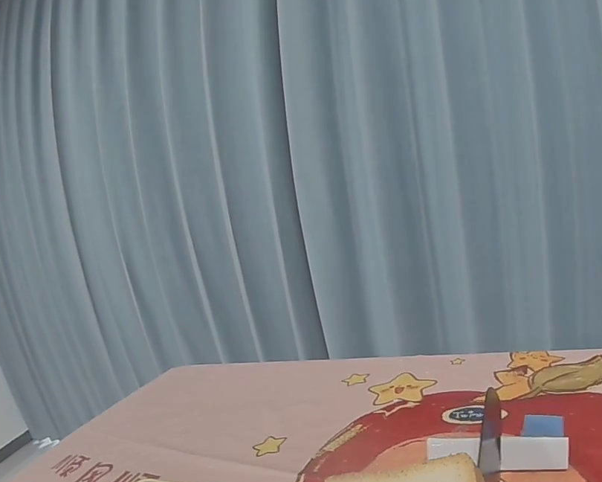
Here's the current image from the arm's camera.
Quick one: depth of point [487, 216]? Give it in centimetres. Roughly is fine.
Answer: 90 cm
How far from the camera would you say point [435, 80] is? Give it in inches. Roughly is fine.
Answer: 37 in
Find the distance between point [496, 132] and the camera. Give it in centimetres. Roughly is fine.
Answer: 88 cm
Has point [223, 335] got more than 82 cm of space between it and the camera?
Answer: Yes
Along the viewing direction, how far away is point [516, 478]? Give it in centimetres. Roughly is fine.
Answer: 22 cm
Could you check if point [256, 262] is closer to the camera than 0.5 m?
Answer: No
